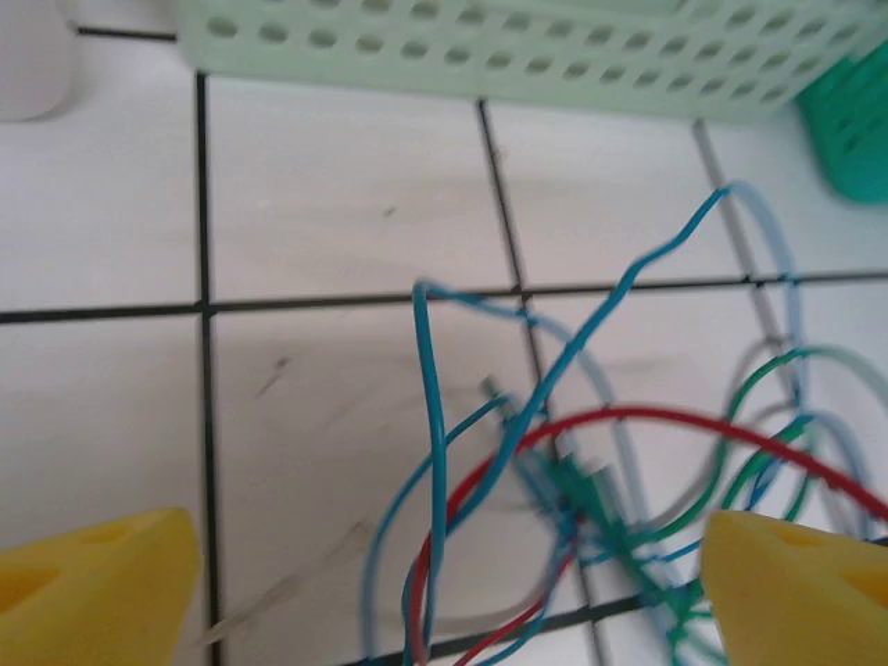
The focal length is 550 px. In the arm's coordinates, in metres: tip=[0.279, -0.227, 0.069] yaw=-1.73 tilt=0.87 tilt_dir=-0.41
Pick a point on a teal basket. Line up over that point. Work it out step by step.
Teal basket: at (847, 103)
Going straight down, the gripper lands at: (384, 541)
Gap right in the image ≈ 0.182 m
Gap up in the image ≈ 0.170 m
Image right, in the arm's axes = (cos(yaw), sin(yaw)) = (cos(-1.73), sin(-1.73)) = (-0.159, -0.987)
Image up, in the arm's axes = (-sin(yaw), cos(yaw)) = (0.987, -0.159)
Move = gap right × image right + gap up × image up = 0.182 × (-0.159, -0.987) + 0.170 × (0.987, -0.159) = (0.139, -0.207) m
New position = tip + move = (0.279, -0.227) + (0.139, -0.207) = (0.418, -0.434) m
Length of the move = √(0.139² + (-0.207)²) = 0.249 m
Lined up already (within 0.02 m)? 0.249 ≥ 0.02, so no
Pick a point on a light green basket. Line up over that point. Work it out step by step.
Light green basket: at (708, 58)
Going straight down, the gripper lands at: (384, 541)
Gap right in the image ≈ 0.104 m
Gap up in the image ≈ 0.161 m
Image right, in the arm's axes = (cos(yaw), sin(yaw)) = (cos(-1.73), sin(-1.73)) = (-0.159, -0.987)
Image up, in the arm's axes = (-sin(yaw), cos(yaw)) = (0.987, -0.159)
Move = gap right × image right + gap up × image up = 0.104 × (-0.159, -0.987) + 0.161 × (0.987, -0.159) = (0.142, -0.128) m
New position = tip + move = (0.279, -0.227) + (0.142, -0.128) = (0.421, -0.355) m
Length of the move = √(0.142² + (-0.128)²) = 0.191 m
Lined up already (within 0.02 m)? 0.191 ≥ 0.02, so no
